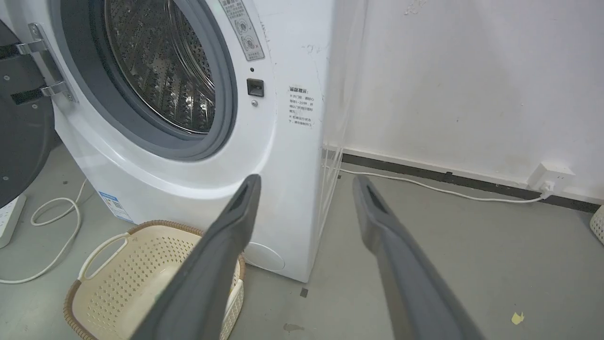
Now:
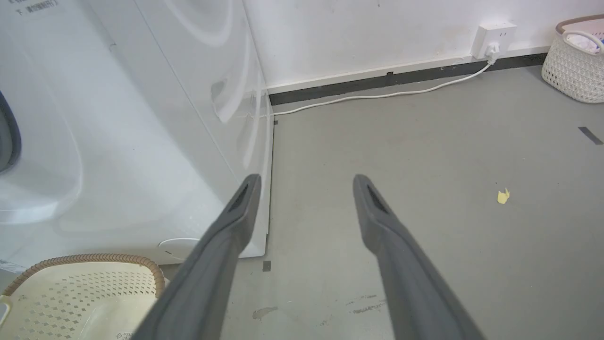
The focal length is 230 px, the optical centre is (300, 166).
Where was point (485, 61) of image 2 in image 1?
[538, 193]
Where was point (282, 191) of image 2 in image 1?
[330, 236]
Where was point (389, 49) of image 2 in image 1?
[455, 155]
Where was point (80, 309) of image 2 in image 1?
[157, 263]
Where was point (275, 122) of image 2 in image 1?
[339, 176]
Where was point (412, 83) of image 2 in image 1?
[466, 188]
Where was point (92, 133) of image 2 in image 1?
[272, 172]
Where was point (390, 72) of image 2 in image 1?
[449, 172]
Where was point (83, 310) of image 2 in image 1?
[158, 265]
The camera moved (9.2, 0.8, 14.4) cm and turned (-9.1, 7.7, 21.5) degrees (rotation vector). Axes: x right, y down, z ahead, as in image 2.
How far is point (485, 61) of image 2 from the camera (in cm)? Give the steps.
Same point in image 1: (538, 193)
Lens distortion: too large to triangulate
Depth by eye ≈ 69.3 cm
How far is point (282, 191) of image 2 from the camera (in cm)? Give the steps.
Same point in image 1: (330, 236)
Lens distortion: small
With the camera's turn undone = (330, 236) rotated by (9.1, -7.7, -21.5) degrees = (315, 188)
Shift in x = 315 - 282 = 33 px
Pixels from centre = 315 - 300 = 15 px
Depth = (focal length * move right - pixels from centre * move ahead) / shift = (230 * 9.2 - 15 * 14.4) / 33 = (2116 - 216) / 33 = 1900 / 33 = 57.6 cm
